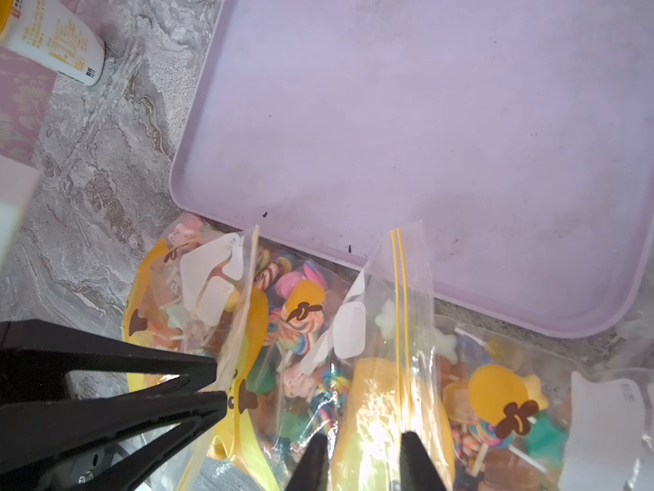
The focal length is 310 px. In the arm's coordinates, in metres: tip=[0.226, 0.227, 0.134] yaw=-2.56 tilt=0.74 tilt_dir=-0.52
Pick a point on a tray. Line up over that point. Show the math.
Tray: pixel (494, 119)
Where the gripper would land: (414, 404)
Gap right in the picture ≈ 0.048 m
Gap up in the picture ≈ 0.165 m
Picture right, in the arm's axes = (cos(yaw), sin(yaw)) = (cos(-2.56), sin(-2.56)) = (-0.836, -0.549)
Picture up, in the arm's axes = (-sin(yaw), cos(yaw)) = (0.549, -0.836)
Move = gap right * picture right + gap up * picture up = 0.048 * (-0.836, -0.549) + 0.165 * (0.549, -0.836) = (0.050, -0.164) m
Target = tip + move = (0.226, 0.227) + (0.050, -0.164) = (0.276, 0.063) m
Distance to move = sqrt(0.050^2 + (-0.164)^2) = 0.171 m
Lined up to begin with (within 0.02 m)? 0.171 >= 0.02, so no
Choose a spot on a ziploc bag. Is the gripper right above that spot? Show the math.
Ziploc bag: pixel (626, 461)
Where the gripper would land: (414, 404)
Gap right in the picture ≈ 0.091 m
Gap up in the picture ≈ -0.018 m
Picture right, in the arm's axes = (cos(yaw), sin(yaw)) = (cos(-2.56), sin(-2.56)) = (-0.836, -0.549)
Picture up, in the arm's axes = (-sin(yaw), cos(yaw)) = (0.549, -0.836)
Move = gap right * picture right + gap up * picture up = 0.091 * (-0.836, -0.549) + (-0.018) * (0.549, -0.836) = (-0.086, -0.035) m
Target = tip + move = (0.226, 0.227) + (-0.086, -0.035) = (0.140, 0.192) m
Distance to move = sqrt((-0.086)^2 + (-0.035)^2) = 0.093 m
Lined up (within 0.02 m)? 0.093 >= 0.02, so no
